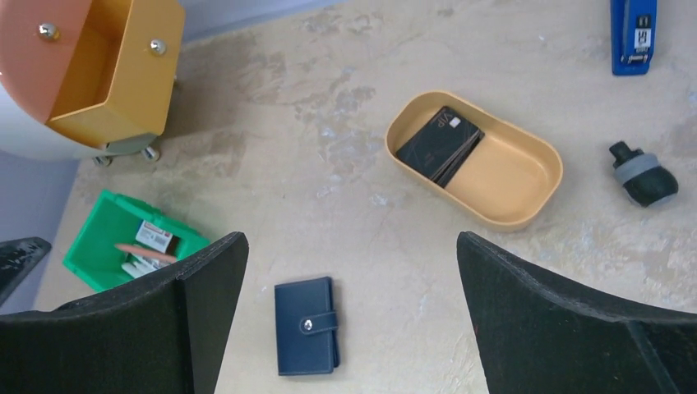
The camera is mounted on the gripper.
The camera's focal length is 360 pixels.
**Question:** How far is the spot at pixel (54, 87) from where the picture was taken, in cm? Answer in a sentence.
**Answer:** The estimated depth of the spot at pixel (54, 87) from the camera is 45.4cm.

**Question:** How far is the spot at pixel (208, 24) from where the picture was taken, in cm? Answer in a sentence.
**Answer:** Seen from the camera, the spot at pixel (208, 24) lies at a depth of 66.6cm.

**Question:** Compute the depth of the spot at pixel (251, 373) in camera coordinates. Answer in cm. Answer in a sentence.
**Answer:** The camera is separated from the spot at pixel (251, 373) by 43.7cm.

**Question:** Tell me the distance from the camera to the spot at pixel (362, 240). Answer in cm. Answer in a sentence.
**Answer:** The z-distance from the camera to the spot at pixel (362, 240) is 43.9cm.

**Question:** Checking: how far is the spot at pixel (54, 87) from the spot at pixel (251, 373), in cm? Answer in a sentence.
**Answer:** The distance separating the spot at pixel (54, 87) and the spot at pixel (251, 373) is roughly 44.3cm.

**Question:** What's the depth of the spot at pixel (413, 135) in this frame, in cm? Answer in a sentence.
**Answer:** Relative to the camera, the spot at pixel (413, 135) sits at a depth of 44.3cm.

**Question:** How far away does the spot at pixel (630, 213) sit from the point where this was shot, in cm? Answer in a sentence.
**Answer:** The estimated depth of the spot at pixel (630, 213) from the camera is 35.0cm.

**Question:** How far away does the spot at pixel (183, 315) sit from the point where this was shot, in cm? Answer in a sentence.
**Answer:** The spot at pixel (183, 315) has a depth from the camera of 9.5cm.

